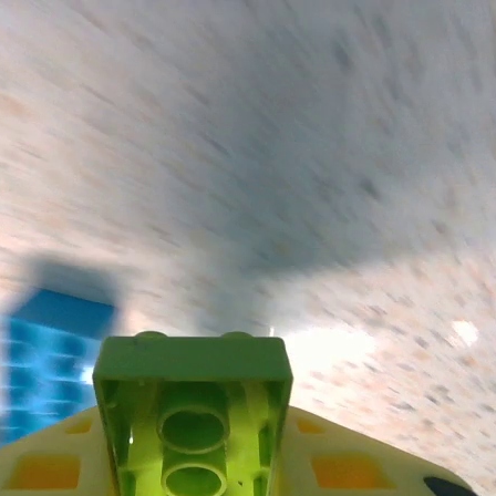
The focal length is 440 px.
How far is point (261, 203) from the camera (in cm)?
11.4
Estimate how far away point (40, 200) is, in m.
0.13
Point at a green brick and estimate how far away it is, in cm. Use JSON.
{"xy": [194, 406], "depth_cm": 6.7}
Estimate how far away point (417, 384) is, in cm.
12.6
